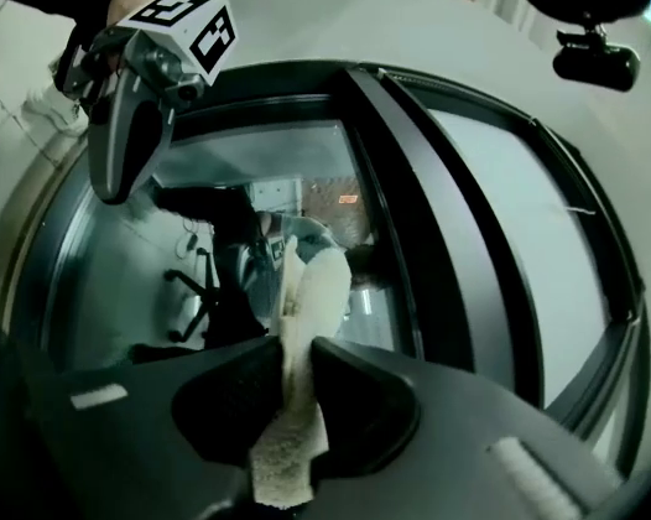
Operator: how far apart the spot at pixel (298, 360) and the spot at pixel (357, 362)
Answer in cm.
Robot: approximately 4.2 centimetres
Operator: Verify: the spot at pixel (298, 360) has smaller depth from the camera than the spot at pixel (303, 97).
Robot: yes
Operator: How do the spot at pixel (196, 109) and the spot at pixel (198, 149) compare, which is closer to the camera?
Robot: the spot at pixel (196, 109)
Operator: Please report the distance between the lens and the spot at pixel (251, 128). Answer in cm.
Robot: approximately 43.6 centimetres
